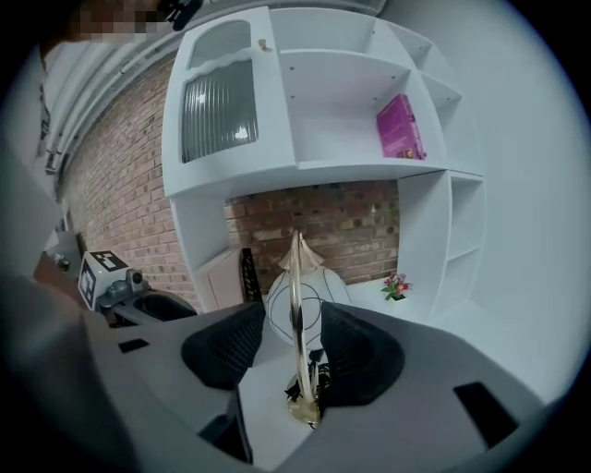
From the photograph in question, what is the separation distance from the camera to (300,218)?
58.0 cm

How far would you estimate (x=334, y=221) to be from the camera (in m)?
0.582

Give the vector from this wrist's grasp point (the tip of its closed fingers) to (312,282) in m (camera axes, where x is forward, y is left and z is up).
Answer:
(0.067, -0.032, -0.009)

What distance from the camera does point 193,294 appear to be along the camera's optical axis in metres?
0.665

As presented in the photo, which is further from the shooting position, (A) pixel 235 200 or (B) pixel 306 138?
(A) pixel 235 200

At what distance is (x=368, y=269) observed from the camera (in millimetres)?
630

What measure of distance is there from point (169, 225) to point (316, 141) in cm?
79.3

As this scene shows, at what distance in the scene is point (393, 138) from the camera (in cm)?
35.6

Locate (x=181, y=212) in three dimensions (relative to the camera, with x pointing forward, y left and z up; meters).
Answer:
(0.283, 0.271, 0.053)

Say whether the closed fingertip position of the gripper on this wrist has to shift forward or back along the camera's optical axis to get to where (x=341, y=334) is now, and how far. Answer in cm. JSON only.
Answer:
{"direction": "back", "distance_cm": 2.9}

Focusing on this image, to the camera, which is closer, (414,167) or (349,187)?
(414,167)

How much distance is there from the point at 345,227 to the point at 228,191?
479 mm

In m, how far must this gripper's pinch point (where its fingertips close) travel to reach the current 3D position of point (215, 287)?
0.255

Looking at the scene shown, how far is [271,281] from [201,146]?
1.918 feet

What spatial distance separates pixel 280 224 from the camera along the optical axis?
0.585 metres

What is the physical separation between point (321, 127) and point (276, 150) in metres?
0.342

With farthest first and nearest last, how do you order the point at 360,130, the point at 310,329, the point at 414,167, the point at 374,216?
1. the point at 374,216
2. the point at 360,130
3. the point at 414,167
4. the point at 310,329

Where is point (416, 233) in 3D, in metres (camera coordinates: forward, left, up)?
(0.400, -0.435, 0.003)

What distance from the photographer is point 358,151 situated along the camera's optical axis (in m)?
0.447

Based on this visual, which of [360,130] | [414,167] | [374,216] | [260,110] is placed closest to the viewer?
[260,110]

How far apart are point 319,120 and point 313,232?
0.443 m

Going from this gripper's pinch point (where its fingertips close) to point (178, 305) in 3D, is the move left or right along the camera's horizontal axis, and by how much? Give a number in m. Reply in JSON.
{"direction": "left", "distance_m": 0.174}

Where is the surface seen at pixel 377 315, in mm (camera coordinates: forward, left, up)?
(70, -51, -49)

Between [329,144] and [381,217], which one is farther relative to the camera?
[381,217]

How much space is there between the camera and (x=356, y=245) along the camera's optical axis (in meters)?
0.605

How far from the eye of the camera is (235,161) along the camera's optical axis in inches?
9.05

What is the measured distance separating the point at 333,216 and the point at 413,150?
0.377m
